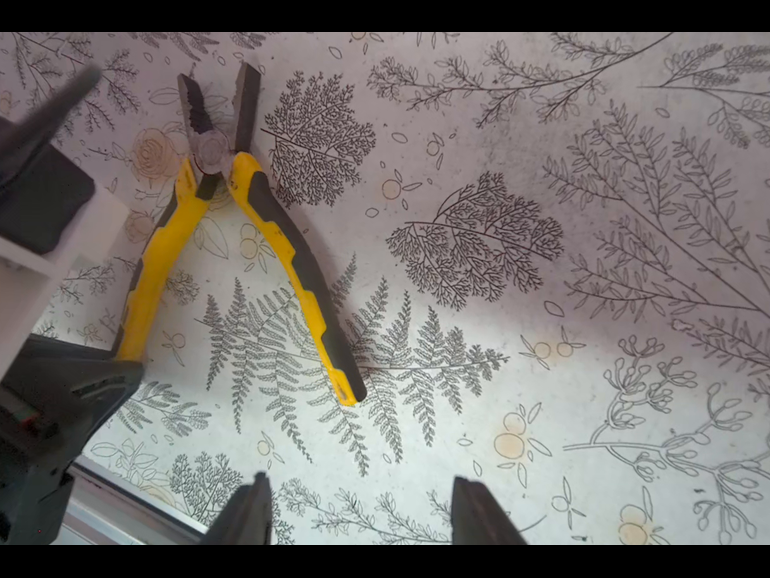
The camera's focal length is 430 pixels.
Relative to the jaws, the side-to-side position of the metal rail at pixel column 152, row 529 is 12.0 centimetres to the left.
